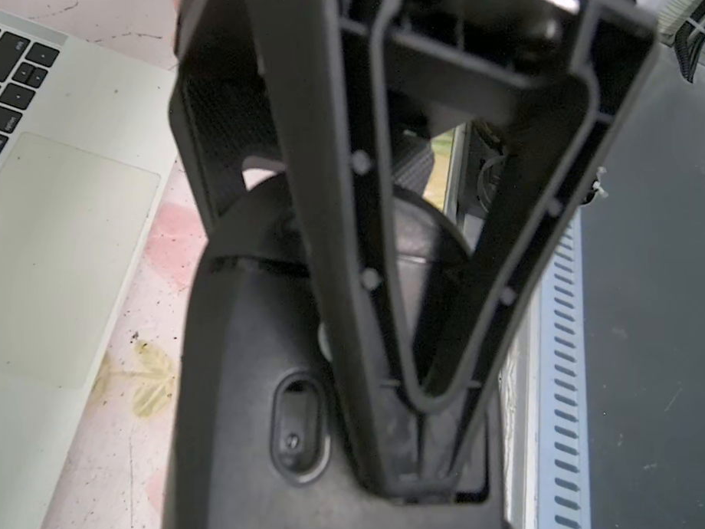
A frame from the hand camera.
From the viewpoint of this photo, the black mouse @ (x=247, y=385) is 76 mm away.
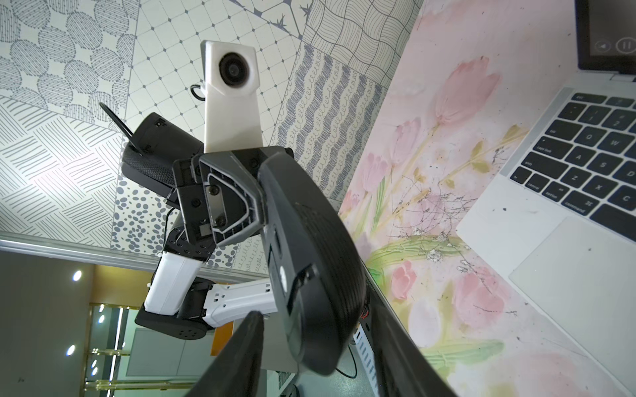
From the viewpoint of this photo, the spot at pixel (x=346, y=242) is 82 mm away.
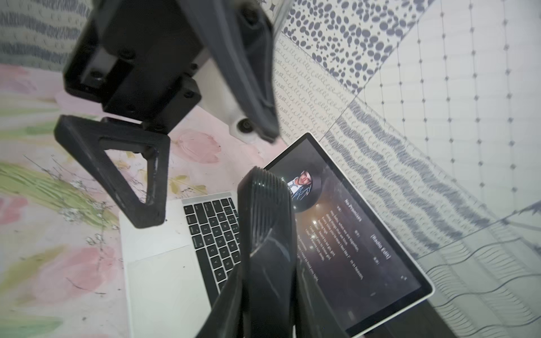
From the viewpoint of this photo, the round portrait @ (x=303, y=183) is 373 mm away.
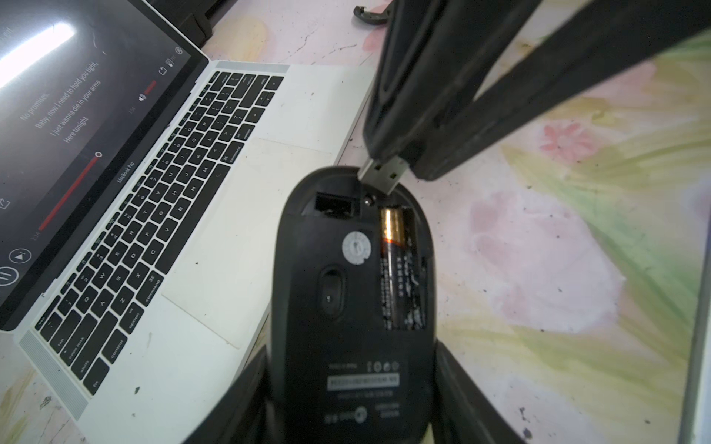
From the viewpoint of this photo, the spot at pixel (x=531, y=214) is 143 mm away.
